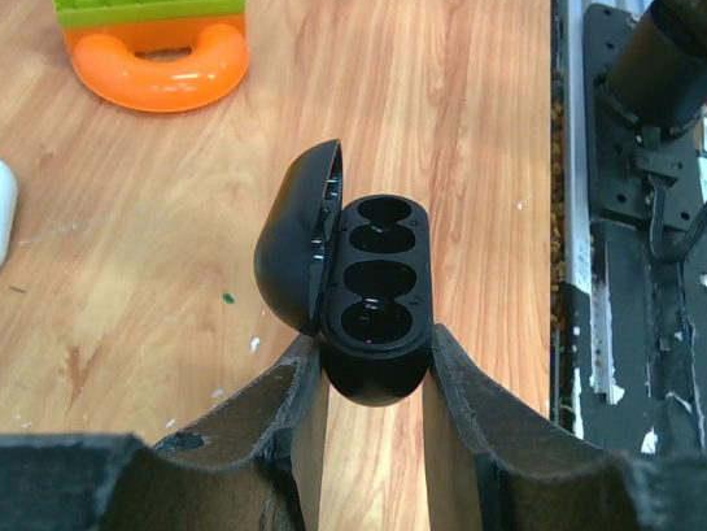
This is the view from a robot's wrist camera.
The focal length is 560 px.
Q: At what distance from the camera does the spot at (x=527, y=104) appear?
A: Looking through the camera, the spot at (x=527, y=104) is about 35.5 cm away.
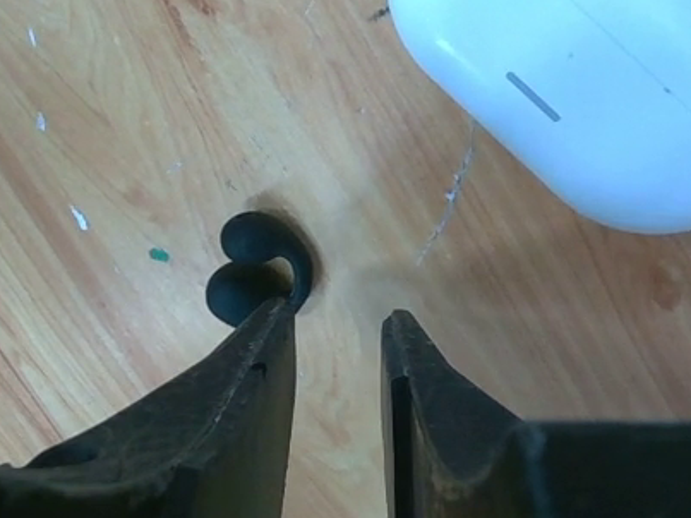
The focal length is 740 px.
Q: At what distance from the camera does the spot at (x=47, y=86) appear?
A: Looking through the camera, the spot at (x=47, y=86) is about 17.5 cm away.
